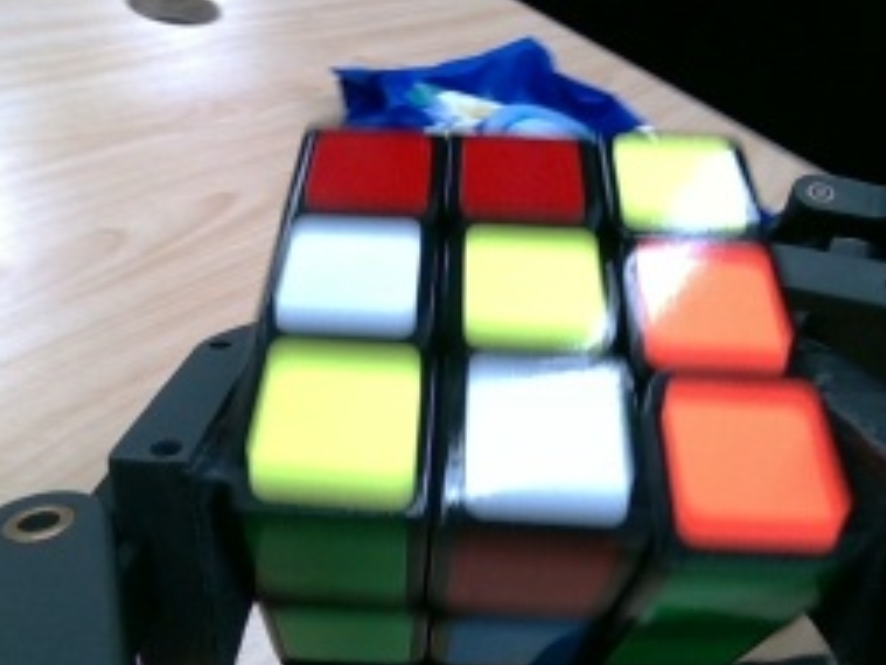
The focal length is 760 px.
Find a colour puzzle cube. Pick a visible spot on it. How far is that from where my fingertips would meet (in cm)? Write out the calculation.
Where the fingertips would meet: pixel (493, 377), depth ≈ 11.2 cm
Colour puzzle cube: pixel (548, 495), depth ≈ 6.5 cm
Ahead = object depth - fingertip depth = 6.5 - 11.2 = -4.7 cm
Right of the fingertips ≈ 0.1 cm
Down from the fingertips ≈ 0.9 cm
Straight-line distance = √(ahead² + right² + down²) = √((-4.7)² + 0.1² + 0.9²) = 4.8 cm
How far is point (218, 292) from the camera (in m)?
0.265
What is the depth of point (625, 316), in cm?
7.8
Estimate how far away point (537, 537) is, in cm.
6.6
